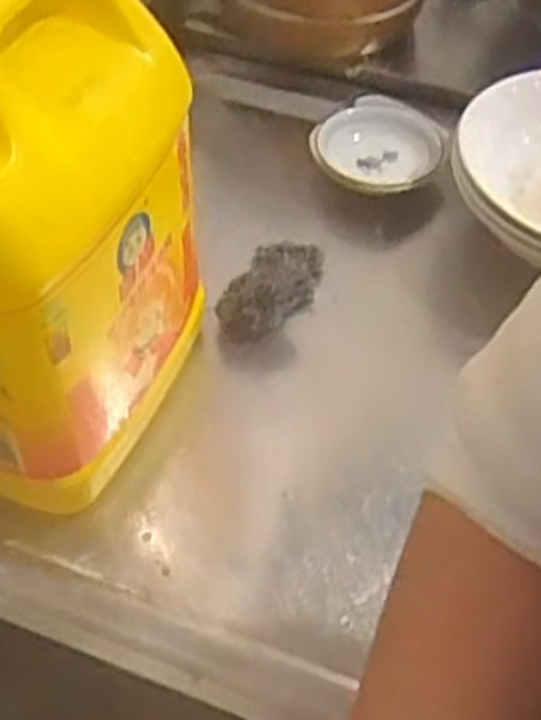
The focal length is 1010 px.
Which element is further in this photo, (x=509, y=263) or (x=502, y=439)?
(x=509, y=263)

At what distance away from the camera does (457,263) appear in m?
0.721

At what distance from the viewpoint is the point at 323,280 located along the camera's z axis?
0.711 meters

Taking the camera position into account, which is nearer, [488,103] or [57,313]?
[57,313]

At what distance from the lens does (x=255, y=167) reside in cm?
76.5

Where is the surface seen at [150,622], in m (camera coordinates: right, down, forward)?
(-0.065, 0.142, 0.557)

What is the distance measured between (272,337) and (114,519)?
0.174m

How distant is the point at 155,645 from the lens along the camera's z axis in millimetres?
550

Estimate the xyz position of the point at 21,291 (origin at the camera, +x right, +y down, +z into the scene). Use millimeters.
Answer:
(-112, -31, 448)

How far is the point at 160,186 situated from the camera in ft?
1.750

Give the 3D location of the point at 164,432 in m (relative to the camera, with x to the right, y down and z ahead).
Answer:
(-0.067, 0.045, 0.633)

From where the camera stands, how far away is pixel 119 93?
19.08 inches

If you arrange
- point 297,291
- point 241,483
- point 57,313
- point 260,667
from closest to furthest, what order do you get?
point 57,313
point 260,667
point 241,483
point 297,291

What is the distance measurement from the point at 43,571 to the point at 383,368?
0.868 ft

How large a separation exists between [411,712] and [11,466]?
0.856ft

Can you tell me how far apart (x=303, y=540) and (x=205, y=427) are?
4.03 inches

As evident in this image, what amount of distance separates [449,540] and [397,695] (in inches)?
2.48

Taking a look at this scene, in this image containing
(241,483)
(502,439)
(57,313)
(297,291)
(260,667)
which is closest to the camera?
(502,439)

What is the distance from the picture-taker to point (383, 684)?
0.409 meters

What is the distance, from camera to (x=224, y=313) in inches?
26.36

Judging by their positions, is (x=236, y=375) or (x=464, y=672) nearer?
(x=464, y=672)

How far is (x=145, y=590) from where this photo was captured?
569 mm

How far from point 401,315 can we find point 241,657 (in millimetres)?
272
